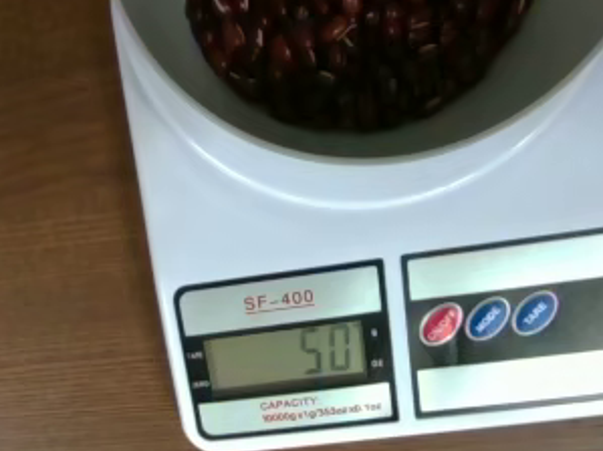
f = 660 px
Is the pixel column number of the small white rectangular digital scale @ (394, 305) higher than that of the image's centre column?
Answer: yes
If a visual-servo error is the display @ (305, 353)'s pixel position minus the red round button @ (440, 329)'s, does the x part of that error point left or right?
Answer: left
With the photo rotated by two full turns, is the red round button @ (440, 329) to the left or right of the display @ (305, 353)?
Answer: right
